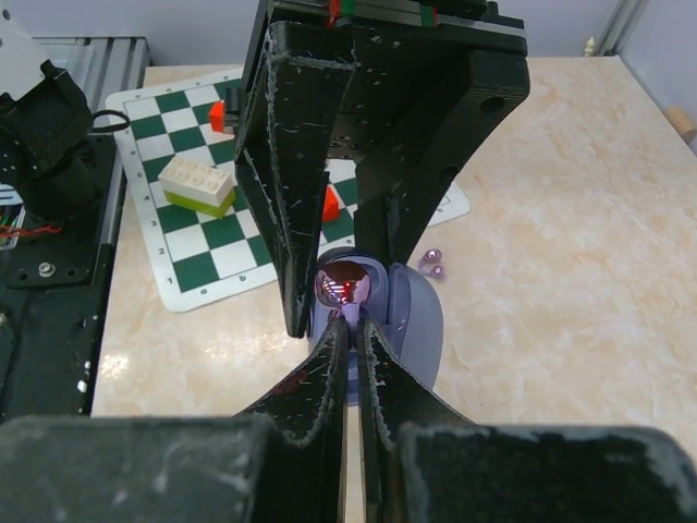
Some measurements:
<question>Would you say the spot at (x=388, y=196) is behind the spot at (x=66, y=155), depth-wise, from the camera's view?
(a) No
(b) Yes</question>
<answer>a</answer>
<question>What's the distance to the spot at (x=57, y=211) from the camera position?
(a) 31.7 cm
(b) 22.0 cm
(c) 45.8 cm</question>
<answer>c</answer>
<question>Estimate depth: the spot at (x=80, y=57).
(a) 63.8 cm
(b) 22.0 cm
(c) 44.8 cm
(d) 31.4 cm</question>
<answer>a</answer>
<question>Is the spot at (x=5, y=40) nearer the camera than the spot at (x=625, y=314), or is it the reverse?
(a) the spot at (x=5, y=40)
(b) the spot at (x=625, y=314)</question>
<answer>a</answer>
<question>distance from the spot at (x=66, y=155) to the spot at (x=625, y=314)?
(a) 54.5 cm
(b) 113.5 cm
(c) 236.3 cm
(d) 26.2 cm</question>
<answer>a</answer>
